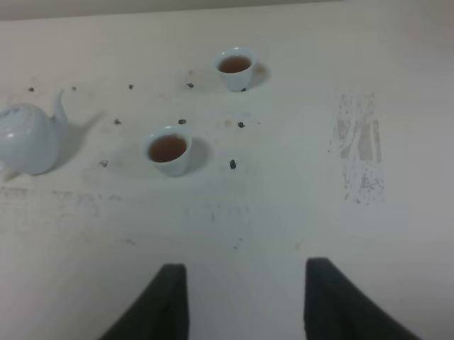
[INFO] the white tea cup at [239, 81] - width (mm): 50
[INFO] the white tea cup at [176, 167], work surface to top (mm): 42
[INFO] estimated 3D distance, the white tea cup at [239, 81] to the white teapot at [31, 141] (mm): 261
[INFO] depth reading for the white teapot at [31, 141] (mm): 485
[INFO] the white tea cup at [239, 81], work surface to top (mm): 42
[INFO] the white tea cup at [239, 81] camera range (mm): 557
